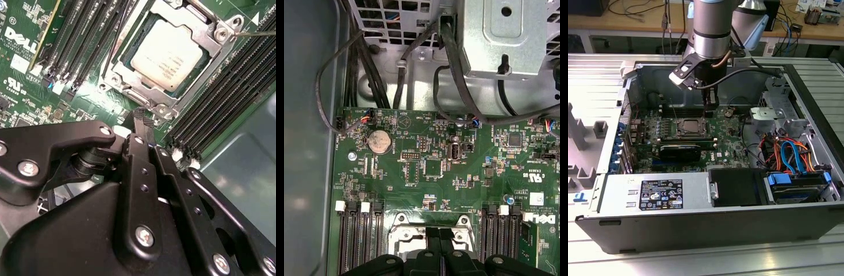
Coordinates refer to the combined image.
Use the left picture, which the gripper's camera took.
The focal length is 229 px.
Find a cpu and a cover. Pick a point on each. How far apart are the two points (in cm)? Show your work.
Cpu: pixel (167, 54), depth ≈ 16.7 cm
Cover: pixel (213, 40), depth ≈ 16.3 cm
Gap in the image plane ≈ 3.4 cm
Depth gap = 16.7 − 16.3 = 0.4 cm
Total distance = √(gap in the image plane² + depth gap²) = √(3.4² + 0.4²) = 3.4 cm
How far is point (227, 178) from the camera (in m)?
0.185
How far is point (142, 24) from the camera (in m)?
0.164
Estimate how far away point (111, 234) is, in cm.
6.9
